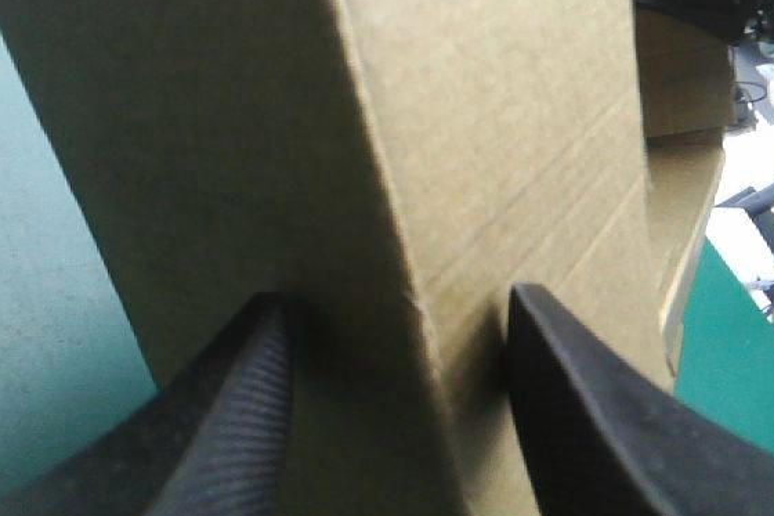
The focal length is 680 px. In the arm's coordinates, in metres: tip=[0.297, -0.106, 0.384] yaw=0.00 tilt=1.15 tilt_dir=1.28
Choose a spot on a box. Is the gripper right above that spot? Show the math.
Box: pixel (339, 85)
Going straight down, the gripper lands at: (400, 337)
Offset right in the image ≈ -0.032 m
Offset up in the image ≈ 0.015 m
Image right, in the arm's axes = (cos(yaw), sin(yaw)) = (cos(0.00), sin(0.00)) = (1.000, 0.000)
Image up, in the arm's axes = (-sin(yaw), cos(yaw)) = (0.000, 1.000)
Move = offset right × image right + offset up × image up = -0.032 × (1.000, 0.000) + 0.015 × (0.000, 1.000) = (-0.032, 0.015) m
New position = tip + move = (0.297, -0.106) + (-0.032, 0.015) = (0.265, -0.091) m
Length of the move = √((-0.032)² + 0.015²) = 0.035 m
Lined up (within 0.02 m)? 0.035 ≥ 0.02, so no
